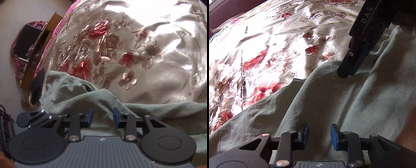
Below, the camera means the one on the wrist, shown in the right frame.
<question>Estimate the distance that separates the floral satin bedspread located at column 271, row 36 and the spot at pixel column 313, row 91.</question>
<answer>approx. 322 millimeters</answer>
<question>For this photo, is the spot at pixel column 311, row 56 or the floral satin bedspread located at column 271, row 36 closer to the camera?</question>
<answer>the spot at pixel column 311, row 56</answer>
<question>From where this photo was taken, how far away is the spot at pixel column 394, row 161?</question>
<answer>approx. 48 millimeters</answer>
